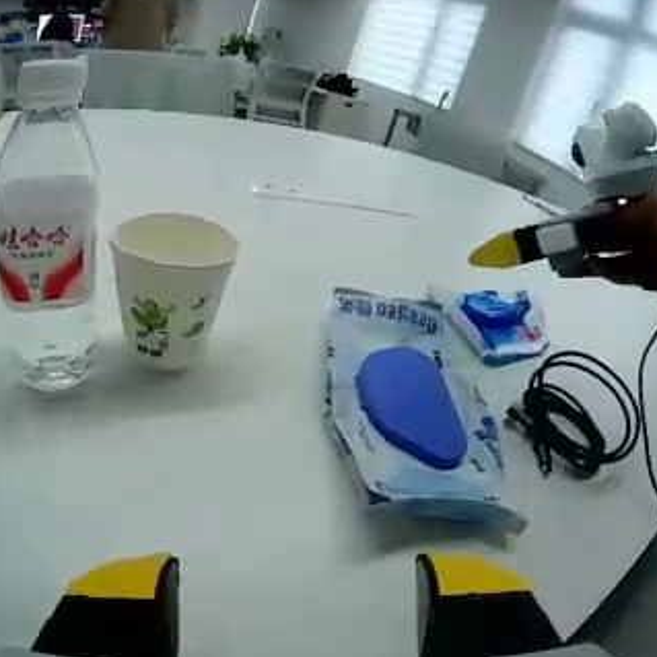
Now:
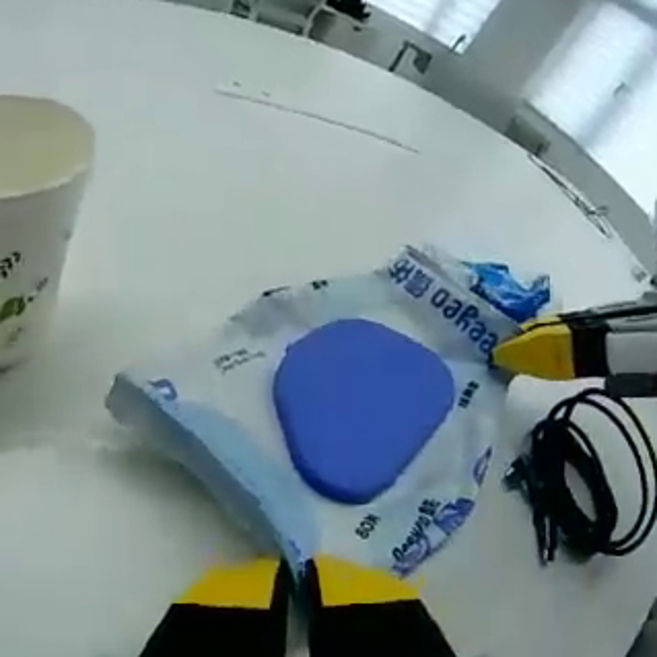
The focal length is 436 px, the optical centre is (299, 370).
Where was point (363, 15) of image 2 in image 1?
[352, 90]
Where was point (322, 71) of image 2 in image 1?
[332, 159]
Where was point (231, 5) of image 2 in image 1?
[234, 104]
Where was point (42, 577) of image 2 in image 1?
[226, 472]
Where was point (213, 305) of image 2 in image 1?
[296, 335]
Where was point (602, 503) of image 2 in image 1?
[591, 435]
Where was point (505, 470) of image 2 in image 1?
[507, 419]
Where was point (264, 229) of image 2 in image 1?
[317, 290]
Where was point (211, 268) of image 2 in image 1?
[290, 315]
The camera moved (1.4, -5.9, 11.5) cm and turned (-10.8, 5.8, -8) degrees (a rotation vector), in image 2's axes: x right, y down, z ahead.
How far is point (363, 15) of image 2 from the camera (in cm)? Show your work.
Same point in image 1: (352, 90)
Lens distortion: too large to triangulate
Depth: about 256.0 cm
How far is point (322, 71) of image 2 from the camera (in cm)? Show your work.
Same point in image 1: (332, 159)
Lens distortion: too large to triangulate
Depth: about 61.9 cm
